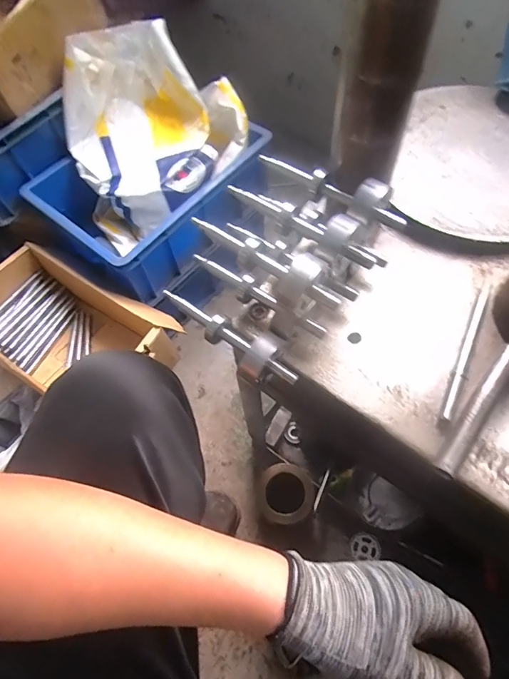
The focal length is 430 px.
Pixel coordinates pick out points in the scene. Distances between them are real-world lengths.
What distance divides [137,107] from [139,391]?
0.709m

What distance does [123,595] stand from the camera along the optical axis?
290 mm

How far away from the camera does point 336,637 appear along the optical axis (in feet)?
0.925

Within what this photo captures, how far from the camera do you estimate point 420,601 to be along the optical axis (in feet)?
0.993

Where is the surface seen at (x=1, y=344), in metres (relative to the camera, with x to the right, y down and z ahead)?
(-0.470, 0.009, 0.806)

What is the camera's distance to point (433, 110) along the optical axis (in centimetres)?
56.3

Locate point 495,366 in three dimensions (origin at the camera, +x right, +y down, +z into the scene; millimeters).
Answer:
(220, 24, 395)

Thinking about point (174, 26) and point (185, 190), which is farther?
point (174, 26)

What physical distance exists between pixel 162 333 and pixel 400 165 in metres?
0.423

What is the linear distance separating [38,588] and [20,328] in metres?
0.655

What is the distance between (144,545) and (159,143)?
743mm

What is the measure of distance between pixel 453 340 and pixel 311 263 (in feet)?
0.592

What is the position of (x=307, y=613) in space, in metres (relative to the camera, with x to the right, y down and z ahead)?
(0.035, 0.182, 0.288)

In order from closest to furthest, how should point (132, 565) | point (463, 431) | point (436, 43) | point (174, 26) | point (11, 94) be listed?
point (132, 565)
point (463, 431)
point (11, 94)
point (436, 43)
point (174, 26)

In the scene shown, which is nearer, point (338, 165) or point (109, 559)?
point (109, 559)

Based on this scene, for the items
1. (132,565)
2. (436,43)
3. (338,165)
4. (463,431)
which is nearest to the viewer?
(132,565)

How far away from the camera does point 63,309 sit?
0.858 meters

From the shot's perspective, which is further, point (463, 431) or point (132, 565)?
point (463, 431)

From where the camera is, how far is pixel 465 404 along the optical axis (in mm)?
386

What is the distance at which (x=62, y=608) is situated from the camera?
0.939 feet

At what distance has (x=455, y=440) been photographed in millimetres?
367

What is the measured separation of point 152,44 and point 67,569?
0.857 meters

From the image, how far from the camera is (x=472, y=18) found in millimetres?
787
